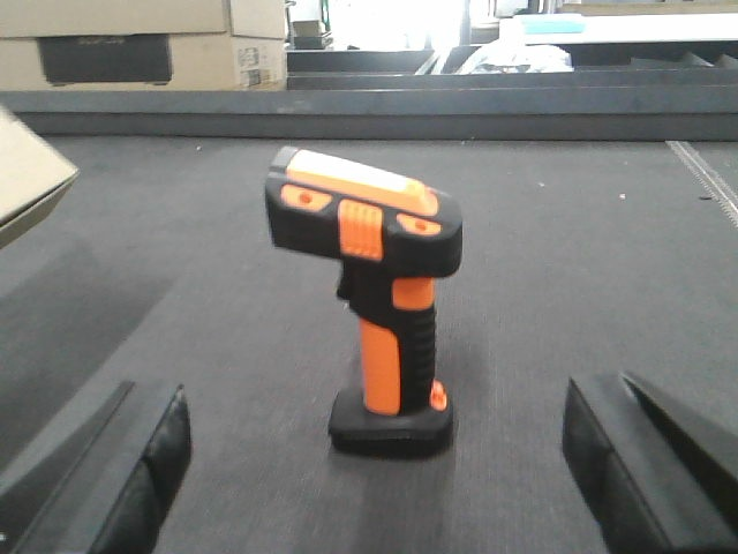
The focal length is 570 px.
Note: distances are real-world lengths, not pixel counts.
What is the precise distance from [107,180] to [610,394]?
0.865 metres

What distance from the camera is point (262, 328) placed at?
1.616 feet

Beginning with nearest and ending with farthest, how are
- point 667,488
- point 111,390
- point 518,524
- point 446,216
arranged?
1. point 667,488
2. point 446,216
3. point 518,524
4. point 111,390

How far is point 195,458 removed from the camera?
0.368 m

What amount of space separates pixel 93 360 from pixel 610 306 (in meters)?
0.432

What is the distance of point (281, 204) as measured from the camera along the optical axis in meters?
0.278

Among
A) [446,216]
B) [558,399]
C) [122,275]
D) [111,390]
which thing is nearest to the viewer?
[446,216]

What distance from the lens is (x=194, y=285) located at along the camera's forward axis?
1.846ft

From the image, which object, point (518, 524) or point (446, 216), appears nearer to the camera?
point (446, 216)

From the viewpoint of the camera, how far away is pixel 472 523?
1.030 ft

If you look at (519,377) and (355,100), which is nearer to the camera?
(519,377)

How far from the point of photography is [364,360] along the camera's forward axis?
1.126 feet

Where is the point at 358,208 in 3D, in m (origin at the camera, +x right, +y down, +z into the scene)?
(-0.005, -0.026, 0.283)

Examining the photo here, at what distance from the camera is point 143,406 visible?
0.324 ft

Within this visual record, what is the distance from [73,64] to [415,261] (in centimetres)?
96.3

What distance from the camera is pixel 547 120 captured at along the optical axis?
871 mm

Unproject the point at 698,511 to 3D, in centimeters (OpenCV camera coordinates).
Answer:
(4.3, 3.3, 7.5)

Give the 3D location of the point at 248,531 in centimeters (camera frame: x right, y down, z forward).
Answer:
(-6.7, 15.1, 31.9)

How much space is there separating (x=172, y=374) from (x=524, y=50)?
4.769ft

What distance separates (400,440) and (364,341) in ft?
0.258

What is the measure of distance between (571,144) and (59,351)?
0.723 meters

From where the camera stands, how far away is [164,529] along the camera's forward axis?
1.062 feet

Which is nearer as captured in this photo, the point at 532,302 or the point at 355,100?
the point at 532,302
